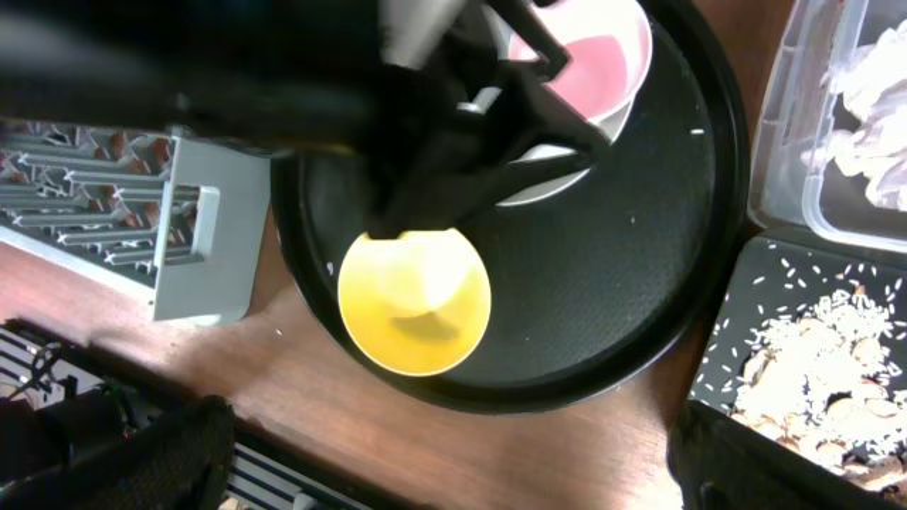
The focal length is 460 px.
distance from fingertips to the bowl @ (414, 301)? 29.6 cm
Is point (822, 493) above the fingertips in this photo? no
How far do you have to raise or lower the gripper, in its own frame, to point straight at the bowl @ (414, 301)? 12.7 cm down
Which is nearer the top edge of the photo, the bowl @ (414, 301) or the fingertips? the bowl @ (414, 301)
